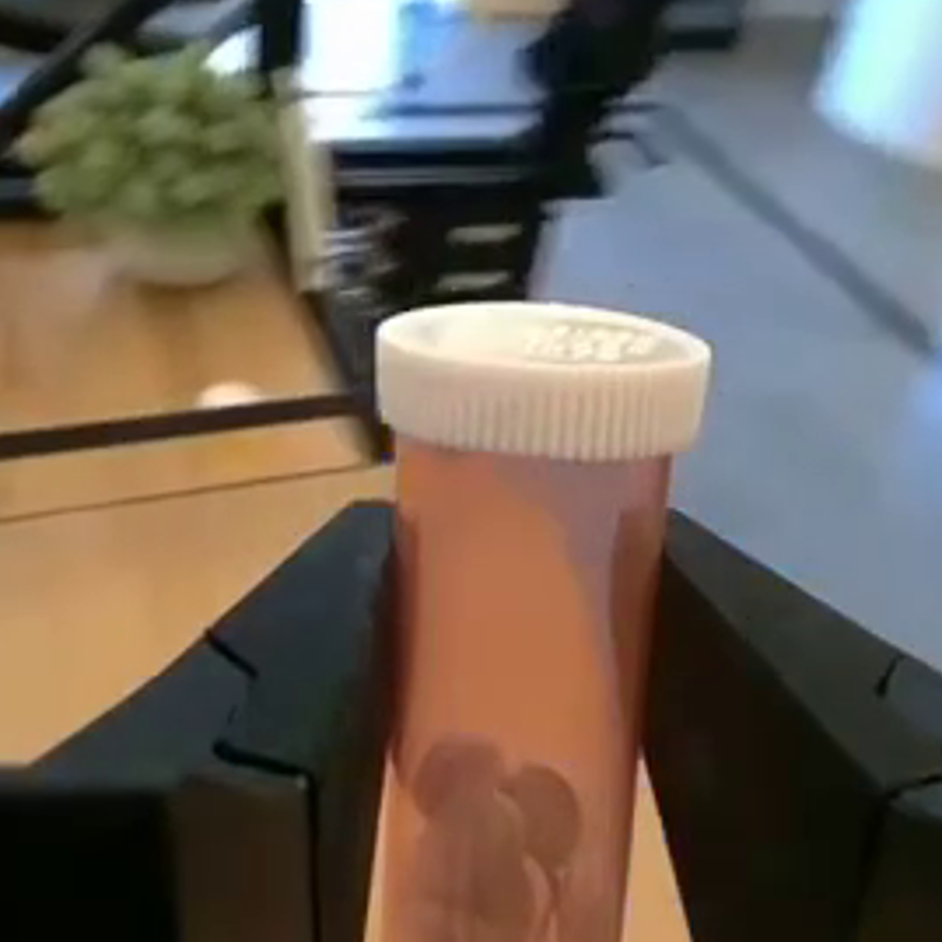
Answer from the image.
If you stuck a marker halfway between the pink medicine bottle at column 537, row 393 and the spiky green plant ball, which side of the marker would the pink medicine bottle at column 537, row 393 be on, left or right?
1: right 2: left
1
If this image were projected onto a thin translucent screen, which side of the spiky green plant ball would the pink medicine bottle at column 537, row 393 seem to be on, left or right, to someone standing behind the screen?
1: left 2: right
1
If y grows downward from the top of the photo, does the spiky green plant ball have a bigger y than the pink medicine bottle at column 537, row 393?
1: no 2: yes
1
